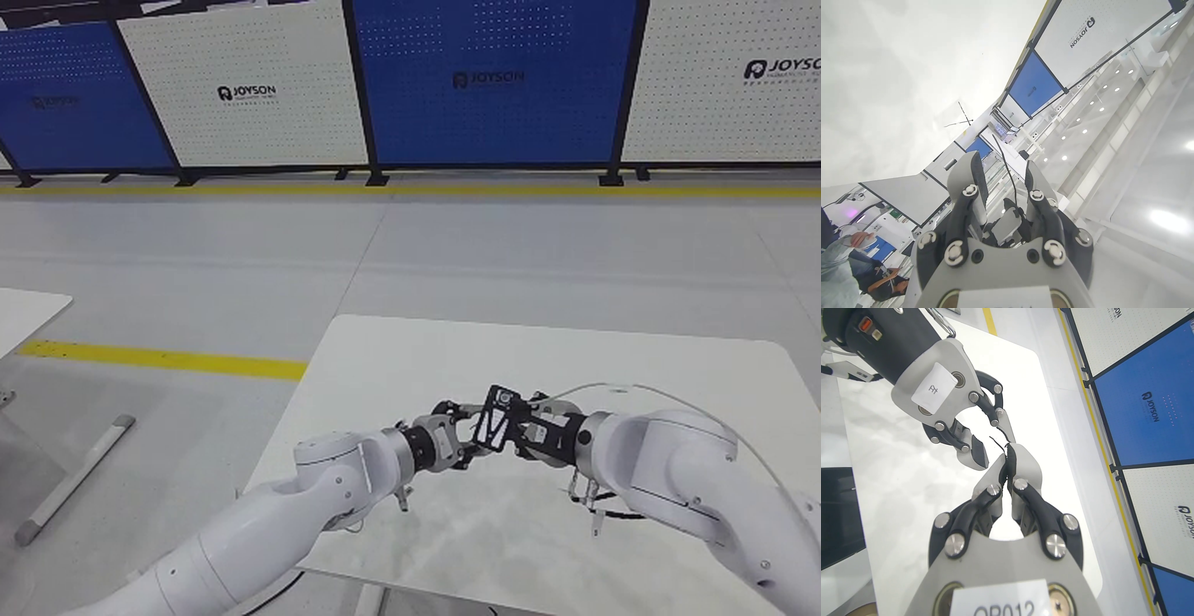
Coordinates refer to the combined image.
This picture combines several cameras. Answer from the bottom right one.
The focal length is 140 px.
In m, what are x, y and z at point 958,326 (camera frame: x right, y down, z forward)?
(-0.149, -0.378, 0.377)

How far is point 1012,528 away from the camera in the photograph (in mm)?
349

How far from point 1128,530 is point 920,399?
271.1 centimetres

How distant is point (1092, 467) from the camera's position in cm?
176.0

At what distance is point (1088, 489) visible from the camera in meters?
1.637

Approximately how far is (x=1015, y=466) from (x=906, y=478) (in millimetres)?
254

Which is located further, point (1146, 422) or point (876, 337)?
point (1146, 422)

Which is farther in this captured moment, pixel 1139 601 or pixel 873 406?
pixel 1139 601

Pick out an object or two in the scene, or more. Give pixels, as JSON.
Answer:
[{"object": "zip tie", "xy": [996, 443]}]

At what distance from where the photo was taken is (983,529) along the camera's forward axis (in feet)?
0.264

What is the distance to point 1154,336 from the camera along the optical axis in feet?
4.771

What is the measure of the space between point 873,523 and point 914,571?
112 mm

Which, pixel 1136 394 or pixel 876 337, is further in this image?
pixel 1136 394

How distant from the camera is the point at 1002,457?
0.399 feet

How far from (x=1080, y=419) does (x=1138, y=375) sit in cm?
82.5

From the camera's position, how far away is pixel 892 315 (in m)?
0.079

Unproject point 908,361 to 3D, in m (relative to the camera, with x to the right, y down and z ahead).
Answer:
(-0.072, -0.067, 0.092)

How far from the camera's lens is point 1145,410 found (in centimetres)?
164.4
